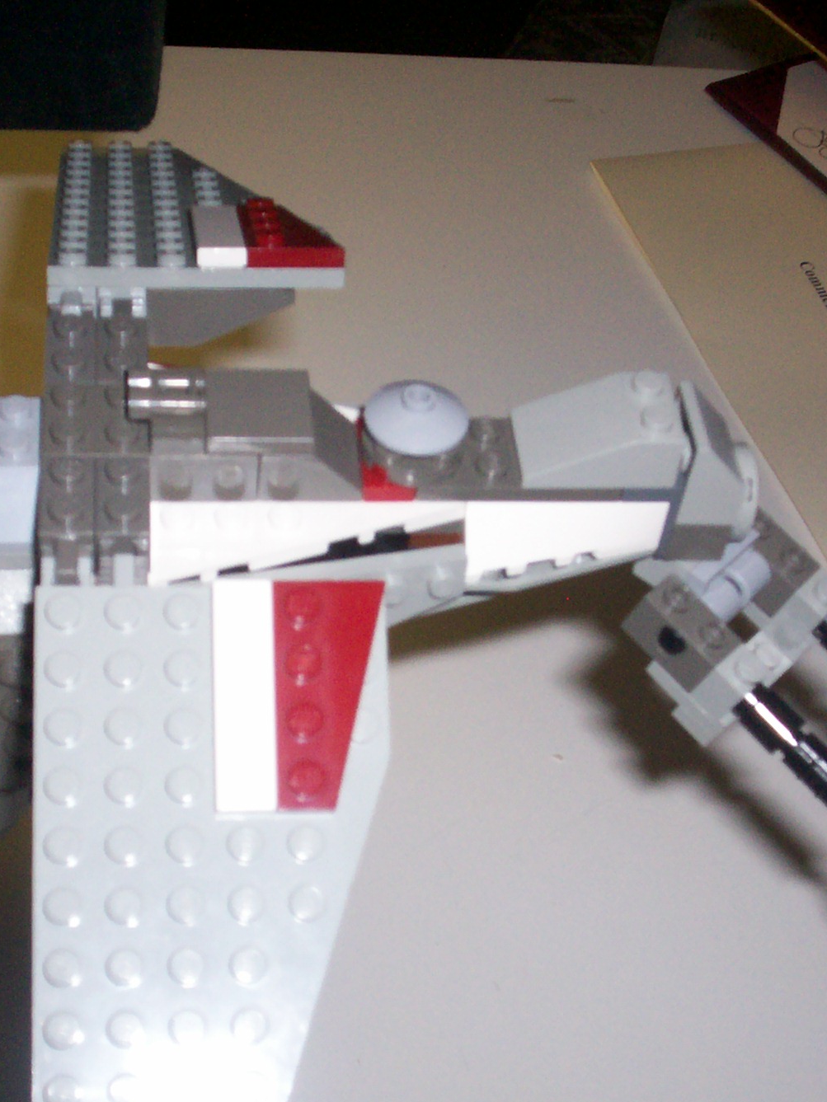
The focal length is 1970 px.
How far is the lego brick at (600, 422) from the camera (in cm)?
30.4
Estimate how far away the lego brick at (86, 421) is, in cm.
29.5
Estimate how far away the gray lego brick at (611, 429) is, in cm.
30.4
